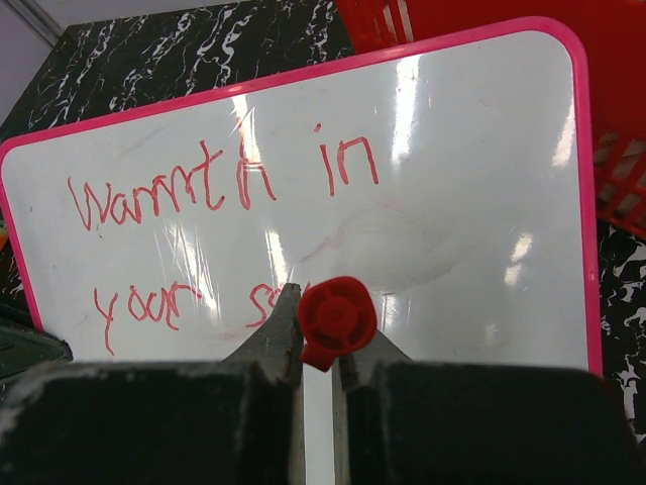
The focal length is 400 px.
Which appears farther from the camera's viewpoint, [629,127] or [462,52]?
[629,127]

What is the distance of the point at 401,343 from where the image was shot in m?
0.213

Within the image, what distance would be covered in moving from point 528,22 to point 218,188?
0.173 metres

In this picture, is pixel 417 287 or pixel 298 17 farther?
pixel 298 17

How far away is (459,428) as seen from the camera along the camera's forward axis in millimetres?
33

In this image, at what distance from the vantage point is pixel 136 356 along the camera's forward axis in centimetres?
26.0

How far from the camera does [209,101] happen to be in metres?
0.218

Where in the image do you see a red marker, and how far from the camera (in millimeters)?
[335,316], 78 millimeters

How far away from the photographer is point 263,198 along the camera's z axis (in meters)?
0.219

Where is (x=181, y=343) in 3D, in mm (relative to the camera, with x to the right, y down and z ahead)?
(-92, 61, 249)

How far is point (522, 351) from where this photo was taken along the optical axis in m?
0.198

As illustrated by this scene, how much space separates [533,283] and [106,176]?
250 mm

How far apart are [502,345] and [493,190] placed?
0.257 ft

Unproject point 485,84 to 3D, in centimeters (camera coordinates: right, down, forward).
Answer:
(7.3, -7.5, 18.2)

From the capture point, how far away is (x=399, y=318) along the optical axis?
0.693ft

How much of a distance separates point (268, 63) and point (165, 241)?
357mm

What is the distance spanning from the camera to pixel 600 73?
0.198 m

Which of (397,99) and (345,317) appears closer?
(345,317)
